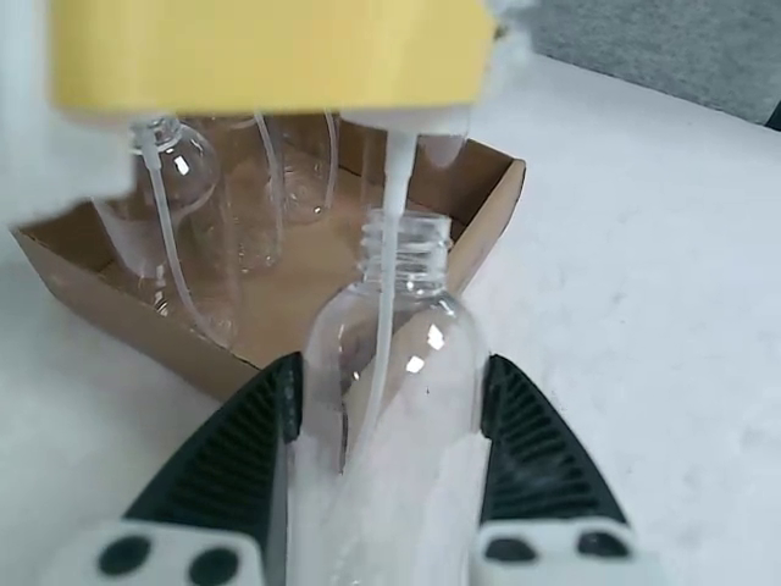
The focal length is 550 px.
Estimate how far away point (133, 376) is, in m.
0.229
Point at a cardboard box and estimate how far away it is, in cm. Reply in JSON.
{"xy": [66, 247], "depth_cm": 22.2}
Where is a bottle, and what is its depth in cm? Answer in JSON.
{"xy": [427, 438], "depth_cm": 12.7}
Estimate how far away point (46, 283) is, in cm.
23.7
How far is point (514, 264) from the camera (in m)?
0.288
